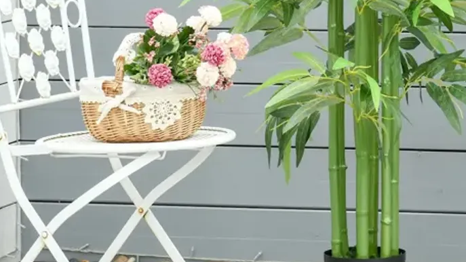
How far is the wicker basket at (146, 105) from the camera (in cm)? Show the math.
Opposite edges: (79, 99), (206, 99)
Physical size ≈ 28.3 cm
Size in pixels = 206 − 79 = 127 px
Focal length ≈ 2690 px
Distance = focal length × physical size / size in pixels = 2690 × 28.3 / 127 = 599.4 cm
